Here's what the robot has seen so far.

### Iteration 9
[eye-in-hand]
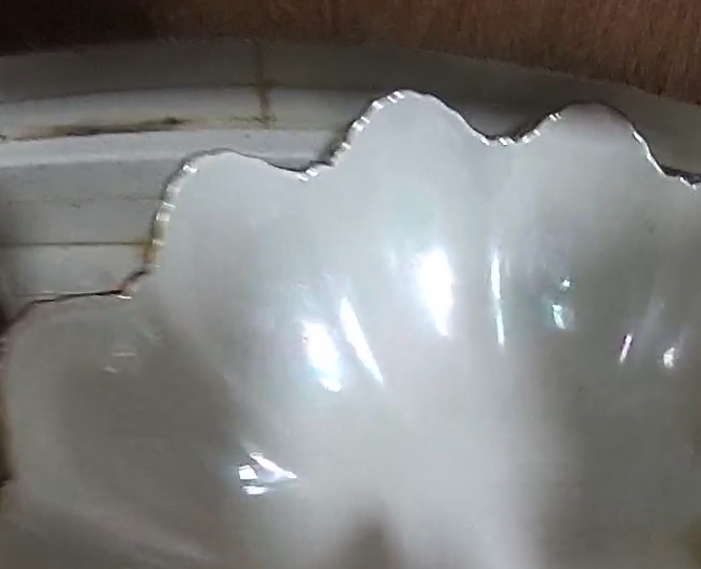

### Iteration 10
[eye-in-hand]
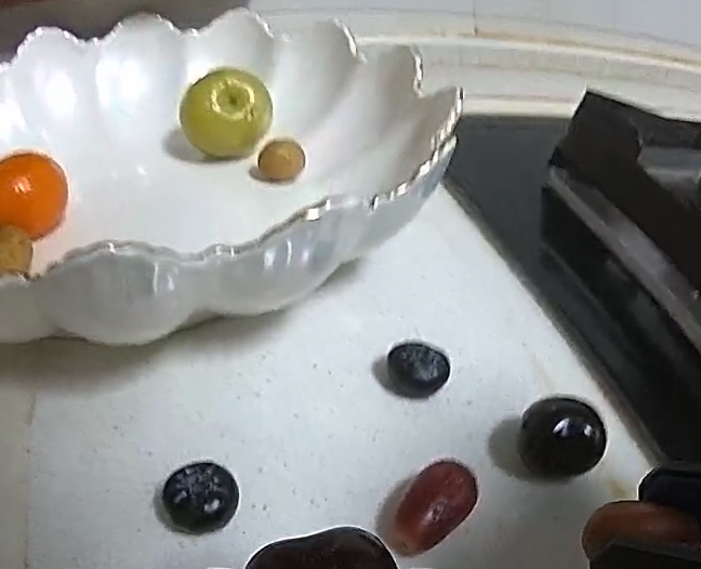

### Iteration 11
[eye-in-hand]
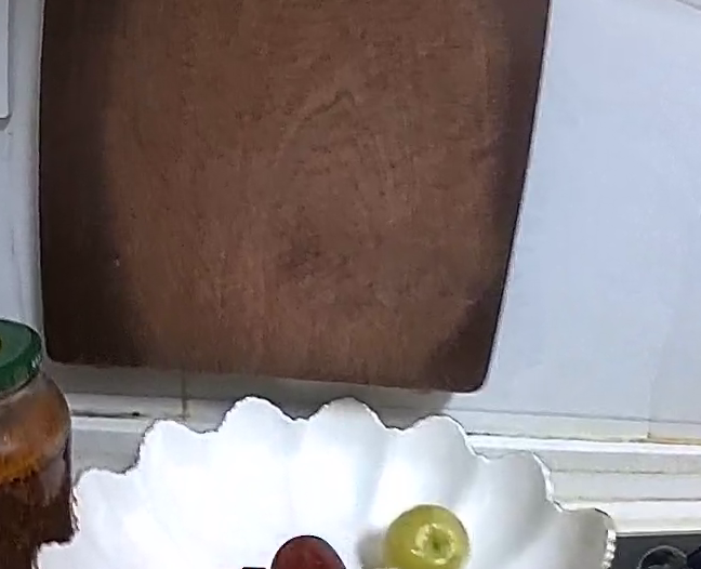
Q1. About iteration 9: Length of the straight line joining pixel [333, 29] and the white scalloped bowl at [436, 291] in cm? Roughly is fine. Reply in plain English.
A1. The straight-line distance between pixel [333, 29] and the white scalloped bowl at [436, 291] is 8 centimetres.

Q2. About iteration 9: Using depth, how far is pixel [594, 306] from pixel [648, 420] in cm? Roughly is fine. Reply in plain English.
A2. Measured in 3D, the distance from pixel [594, 306] to pixel [648, 420] is 4 centimetres.

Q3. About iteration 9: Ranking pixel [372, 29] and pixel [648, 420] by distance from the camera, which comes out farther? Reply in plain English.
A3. Depth comparison of pixel [372, 29] and pixel [648, 420]: the farther is pixel [648, 420].

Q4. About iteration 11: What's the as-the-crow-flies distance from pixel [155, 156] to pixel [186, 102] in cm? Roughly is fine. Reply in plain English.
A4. Pixel [186, 102] lies at a distance from pixel [155, 156] of about 3 centimetres.

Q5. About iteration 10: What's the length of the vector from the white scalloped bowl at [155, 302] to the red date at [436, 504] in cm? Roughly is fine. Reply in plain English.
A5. A straight line from the white scalloped bowl at [155, 302] to the red date at [436, 504] would be 10 centimetres long.

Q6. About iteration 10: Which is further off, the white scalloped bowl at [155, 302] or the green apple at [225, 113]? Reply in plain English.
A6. Depth comparison of the white scalloped bowl at [155, 302] and the green apple at [225, 113]: the farther is the green apple.

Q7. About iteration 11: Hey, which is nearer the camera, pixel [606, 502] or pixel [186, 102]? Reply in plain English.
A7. Between pixel [606, 502] and pixel [186, 102], the one more in the foreground is pixel [186, 102].

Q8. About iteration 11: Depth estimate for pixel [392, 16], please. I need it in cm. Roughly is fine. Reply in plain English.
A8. The estimated depth of pixel [392, 16] from the camera is 33 centimetres.

